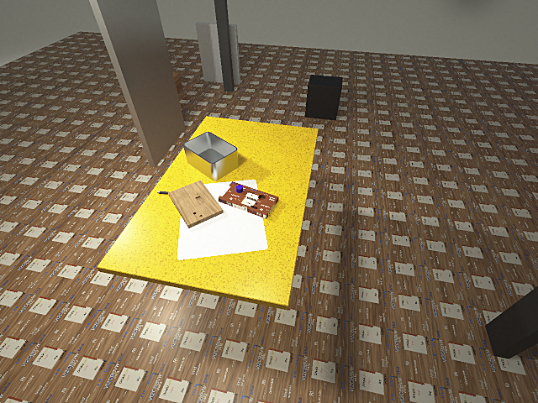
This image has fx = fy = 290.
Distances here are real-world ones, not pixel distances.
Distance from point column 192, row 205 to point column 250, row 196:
21.4 cm
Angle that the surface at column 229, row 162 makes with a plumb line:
0°
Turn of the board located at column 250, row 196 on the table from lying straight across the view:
26°
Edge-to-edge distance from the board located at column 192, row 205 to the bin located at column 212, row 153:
4.1 cm
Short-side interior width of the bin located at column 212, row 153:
13.3 cm
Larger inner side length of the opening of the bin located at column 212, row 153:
19.0 cm
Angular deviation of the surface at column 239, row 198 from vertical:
90°
